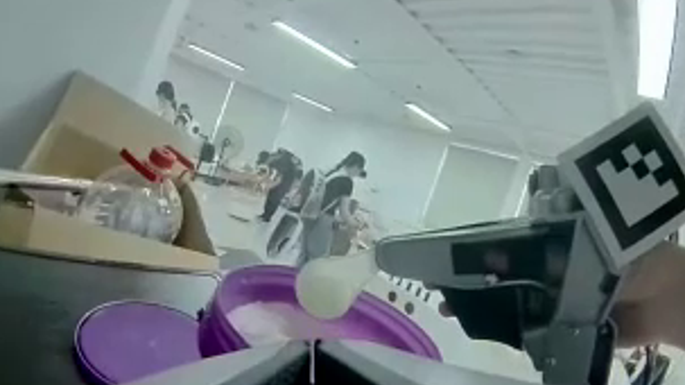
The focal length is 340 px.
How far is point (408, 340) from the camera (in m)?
0.241
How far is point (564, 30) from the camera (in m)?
2.077
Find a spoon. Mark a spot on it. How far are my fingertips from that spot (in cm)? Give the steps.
Where the fingertips would meet: pixel (332, 333), depth: about 11.0 cm
Spoon: pixel (331, 286), depth: about 24.8 cm
Forward = object depth - fingertip depth = 24.8 - 11.0 = 13.8 cm
Right of the fingertips: about 0.9 cm
Down from the fingertips: about 2.9 cm
Distance = sqrt(forward^2 + right^2 + down^2) = sqrt(13.8^2 + 0.9^2 + 2.9^2) = 14.1 cm
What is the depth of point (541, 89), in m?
3.168
